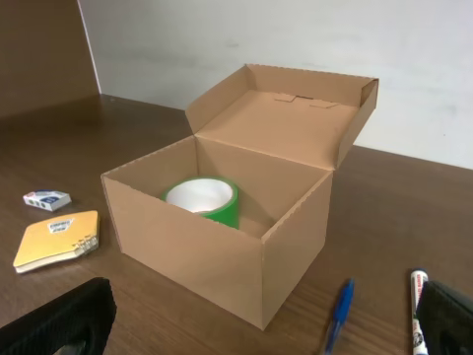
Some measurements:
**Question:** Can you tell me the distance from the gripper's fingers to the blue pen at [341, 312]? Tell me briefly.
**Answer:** Estimated at 22.2 cm.

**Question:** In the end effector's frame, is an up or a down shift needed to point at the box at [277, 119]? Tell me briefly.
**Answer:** You'd move down.

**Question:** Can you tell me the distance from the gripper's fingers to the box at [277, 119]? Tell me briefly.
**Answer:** Estimated at 34.2 cm.

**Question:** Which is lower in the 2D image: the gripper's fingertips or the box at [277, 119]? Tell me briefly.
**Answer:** In the 2D image, the gripper's fingertips appear lower than the box at [277, 119].

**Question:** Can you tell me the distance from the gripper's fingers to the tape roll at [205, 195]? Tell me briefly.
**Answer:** Estimated at 29.8 cm.

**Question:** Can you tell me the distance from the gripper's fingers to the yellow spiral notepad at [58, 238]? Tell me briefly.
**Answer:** Estimated at 36.1 cm.

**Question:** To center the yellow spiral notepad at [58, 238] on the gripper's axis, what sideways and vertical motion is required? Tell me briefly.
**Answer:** It's 24.1 cm left and 14.4 cm down.

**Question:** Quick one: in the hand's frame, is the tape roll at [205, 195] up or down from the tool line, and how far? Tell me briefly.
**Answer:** Go 10.9 cm down.

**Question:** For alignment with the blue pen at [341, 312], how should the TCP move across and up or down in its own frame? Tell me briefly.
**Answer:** You'd move 6.6 cm right and 16.0 cm down.

